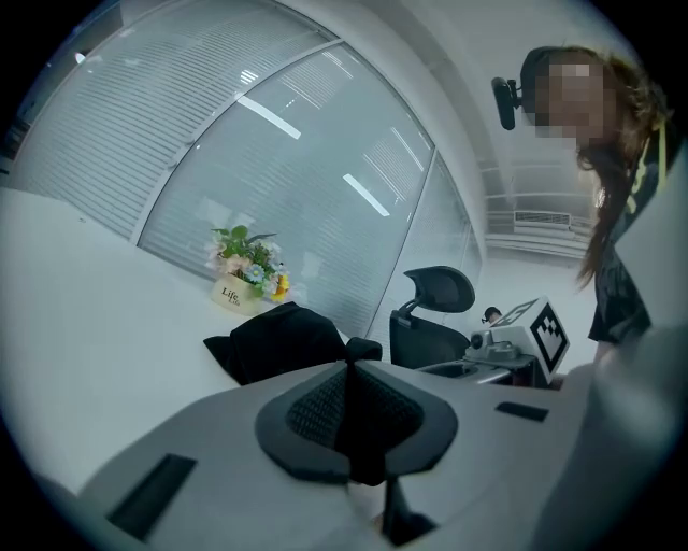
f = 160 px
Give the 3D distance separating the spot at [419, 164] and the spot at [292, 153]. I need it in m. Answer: 0.912 meters
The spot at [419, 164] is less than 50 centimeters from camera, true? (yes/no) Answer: No
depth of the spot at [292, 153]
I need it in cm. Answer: 53.5 centimeters
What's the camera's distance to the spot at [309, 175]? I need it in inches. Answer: 23.3 inches
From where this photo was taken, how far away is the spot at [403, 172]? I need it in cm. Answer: 88.2 centimeters
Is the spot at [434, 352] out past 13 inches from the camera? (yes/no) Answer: Yes
